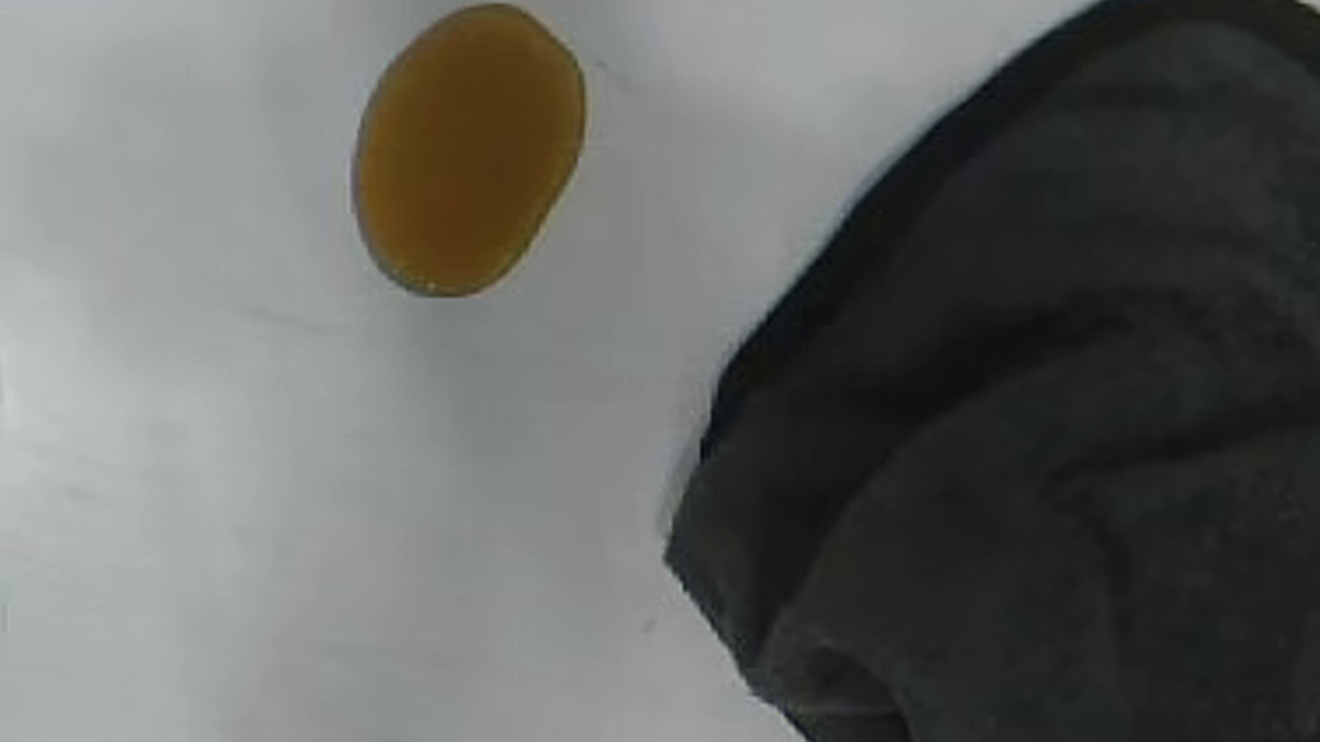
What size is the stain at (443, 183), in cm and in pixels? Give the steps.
Real size ≈ 5.4 cm
Edges: (388, 279), (538, 22)
Size in pixels = √((538 − 388)² + (279 − 22)²) = 298 px
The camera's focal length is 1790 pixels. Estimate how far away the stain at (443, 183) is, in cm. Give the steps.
Distance = focal length × real size ÷ size in pixels = 1790 × 5.4 ÷ 298 = 32.4 cm
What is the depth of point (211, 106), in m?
0.348
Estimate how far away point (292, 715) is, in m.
0.342
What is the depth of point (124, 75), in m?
0.356
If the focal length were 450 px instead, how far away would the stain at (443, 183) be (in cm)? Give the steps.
Distance = focal length × real size ÷ size in pixels = 450 × 5.4 ÷ 298 = 8.2 cm
